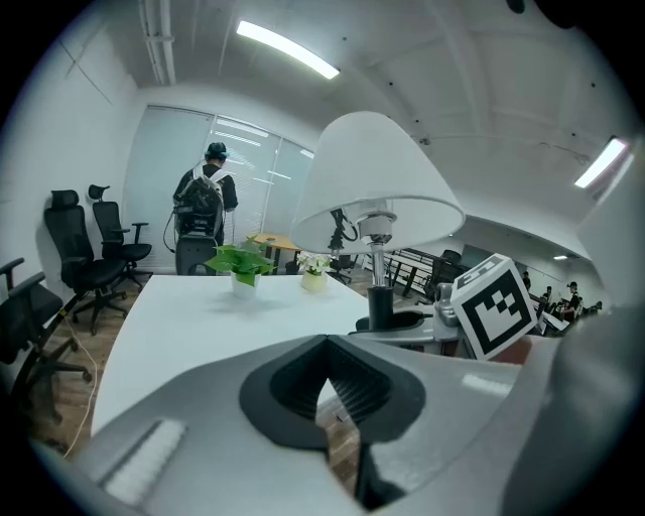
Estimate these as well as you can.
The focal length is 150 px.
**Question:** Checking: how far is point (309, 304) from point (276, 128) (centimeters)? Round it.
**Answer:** Best guess: 267 centimeters.

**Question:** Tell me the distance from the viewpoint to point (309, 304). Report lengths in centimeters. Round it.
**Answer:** About 55 centimeters from the camera.

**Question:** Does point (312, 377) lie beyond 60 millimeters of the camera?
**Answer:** Yes.

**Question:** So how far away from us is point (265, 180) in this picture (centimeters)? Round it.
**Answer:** The camera is 210 centimeters from point (265, 180).

